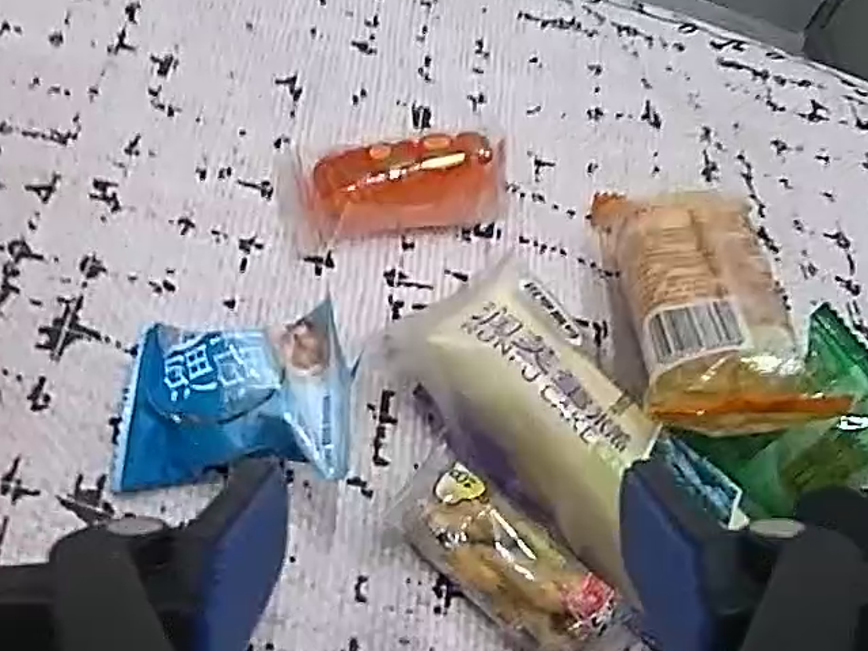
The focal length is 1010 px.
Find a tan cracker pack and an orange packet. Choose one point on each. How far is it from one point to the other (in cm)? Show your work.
Tan cracker pack: pixel (693, 307), depth ~ 25.1 cm
Orange packet: pixel (401, 185), depth ~ 27.3 cm
Difference across the image ~ 8.1 cm
Depth difference = 27.3 - 25.1 = 2.2 cm
Straight-line distance = sqrt(difference across the image**2 + depth difference**2) = sqrt(8.1**2 + 2.2**2) = 8.4 cm
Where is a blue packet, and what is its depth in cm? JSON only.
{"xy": [231, 402], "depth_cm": 20.9}
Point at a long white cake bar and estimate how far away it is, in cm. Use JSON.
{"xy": [530, 423], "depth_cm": 22.9}
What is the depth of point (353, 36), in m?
0.33
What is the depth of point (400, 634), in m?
0.21
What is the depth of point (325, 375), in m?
0.22
